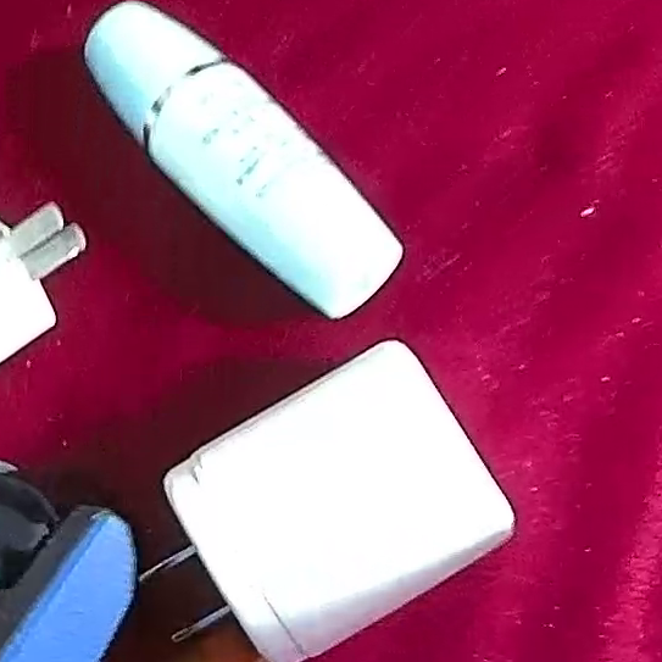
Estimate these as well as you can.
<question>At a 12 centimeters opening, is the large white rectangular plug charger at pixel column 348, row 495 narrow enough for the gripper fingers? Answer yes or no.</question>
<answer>yes</answer>
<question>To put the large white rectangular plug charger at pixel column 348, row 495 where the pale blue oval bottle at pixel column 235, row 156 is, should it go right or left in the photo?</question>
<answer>left</answer>
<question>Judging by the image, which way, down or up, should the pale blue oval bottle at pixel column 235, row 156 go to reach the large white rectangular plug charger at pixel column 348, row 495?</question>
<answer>down</answer>
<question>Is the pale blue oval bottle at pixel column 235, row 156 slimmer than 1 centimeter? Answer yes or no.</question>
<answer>no</answer>
